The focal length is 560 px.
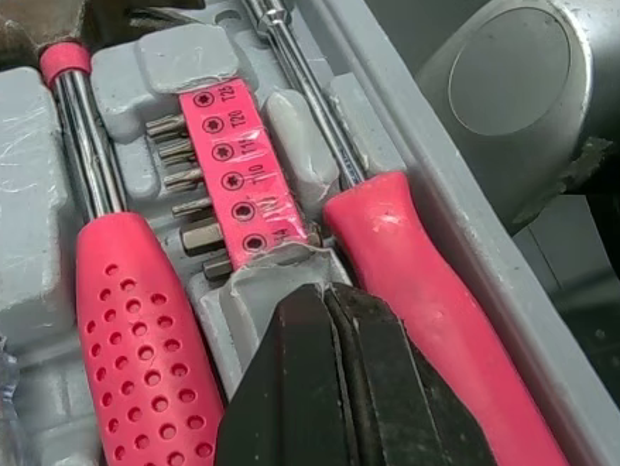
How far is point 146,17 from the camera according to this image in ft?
0.451

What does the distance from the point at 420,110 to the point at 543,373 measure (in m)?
0.055

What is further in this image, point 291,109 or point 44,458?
point 291,109

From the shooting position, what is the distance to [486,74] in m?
0.257

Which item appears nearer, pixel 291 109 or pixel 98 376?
pixel 98 376

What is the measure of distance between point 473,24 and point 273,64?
16.9 centimetres

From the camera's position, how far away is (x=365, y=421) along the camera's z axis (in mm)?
62

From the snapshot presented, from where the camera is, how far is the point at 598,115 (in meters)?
0.233

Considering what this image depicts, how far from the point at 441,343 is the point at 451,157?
0.125 ft

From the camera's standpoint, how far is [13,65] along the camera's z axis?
0.425 ft

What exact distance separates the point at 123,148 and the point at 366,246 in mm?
56

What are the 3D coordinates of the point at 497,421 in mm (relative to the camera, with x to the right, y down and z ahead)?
(28, 29, 85)

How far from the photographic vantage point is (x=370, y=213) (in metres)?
0.105

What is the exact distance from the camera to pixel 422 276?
0.098 m

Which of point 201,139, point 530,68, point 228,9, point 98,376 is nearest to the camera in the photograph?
point 98,376

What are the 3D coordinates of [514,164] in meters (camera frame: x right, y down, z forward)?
(0.091, -0.030, 0.252)

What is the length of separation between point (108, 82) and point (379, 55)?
59mm

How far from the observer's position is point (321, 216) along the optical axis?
11.3 cm

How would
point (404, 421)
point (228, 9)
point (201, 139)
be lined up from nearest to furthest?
1. point (404, 421)
2. point (201, 139)
3. point (228, 9)

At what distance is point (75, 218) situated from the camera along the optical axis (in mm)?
109

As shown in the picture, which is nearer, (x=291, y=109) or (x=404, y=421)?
(x=404, y=421)

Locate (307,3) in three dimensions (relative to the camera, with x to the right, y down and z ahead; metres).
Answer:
(-0.001, -0.055, 0.135)
